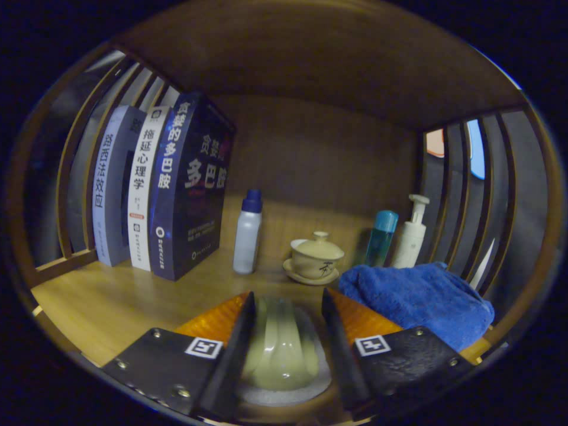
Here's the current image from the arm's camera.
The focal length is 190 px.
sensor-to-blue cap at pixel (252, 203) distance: 10.2 inches.
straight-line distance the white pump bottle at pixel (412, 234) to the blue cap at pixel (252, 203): 10.4 inches.
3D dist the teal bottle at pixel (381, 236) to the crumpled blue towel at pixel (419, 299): 5.7 inches.
